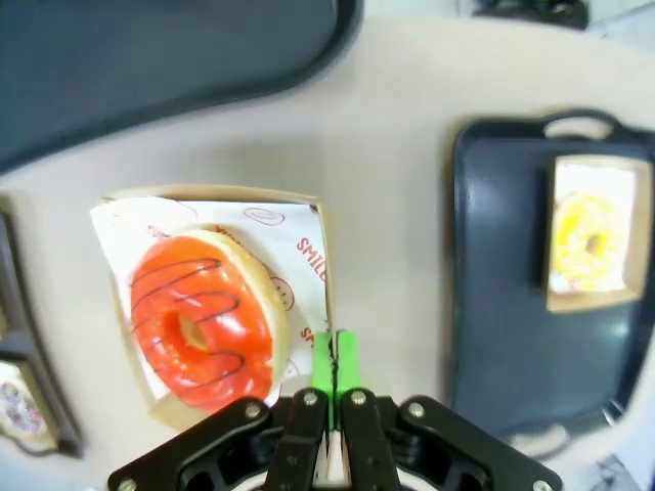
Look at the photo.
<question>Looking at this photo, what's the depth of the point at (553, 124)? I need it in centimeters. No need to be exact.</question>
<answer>About 29 cm.</answer>
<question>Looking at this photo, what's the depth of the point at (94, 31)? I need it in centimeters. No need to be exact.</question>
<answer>About 28 cm.</answer>
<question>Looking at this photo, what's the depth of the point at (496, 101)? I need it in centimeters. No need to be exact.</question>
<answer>About 30 cm.</answer>
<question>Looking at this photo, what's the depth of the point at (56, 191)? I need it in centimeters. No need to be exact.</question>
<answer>About 33 cm.</answer>
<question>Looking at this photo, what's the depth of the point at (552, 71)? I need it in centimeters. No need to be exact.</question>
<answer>About 29 cm.</answer>
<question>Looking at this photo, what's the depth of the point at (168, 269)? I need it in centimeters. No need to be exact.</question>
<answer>About 15 cm.</answer>
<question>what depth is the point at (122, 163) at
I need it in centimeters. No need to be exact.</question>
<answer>About 32 cm.</answer>
